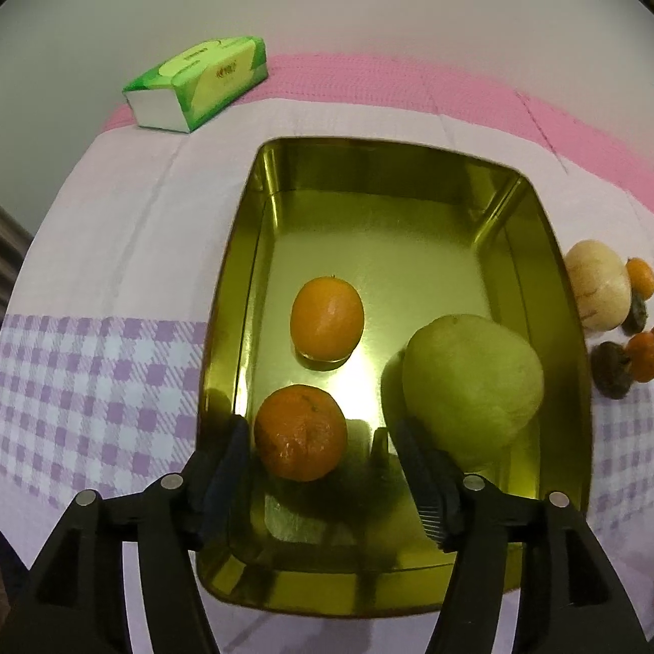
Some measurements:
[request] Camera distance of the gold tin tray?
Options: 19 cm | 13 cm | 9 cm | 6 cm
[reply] 19 cm
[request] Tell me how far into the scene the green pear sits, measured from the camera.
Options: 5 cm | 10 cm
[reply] 10 cm
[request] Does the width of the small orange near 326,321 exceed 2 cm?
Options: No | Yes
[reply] Yes
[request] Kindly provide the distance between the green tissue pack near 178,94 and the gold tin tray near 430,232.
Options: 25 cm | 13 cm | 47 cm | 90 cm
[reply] 25 cm
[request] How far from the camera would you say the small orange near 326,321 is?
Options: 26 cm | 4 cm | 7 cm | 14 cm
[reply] 14 cm
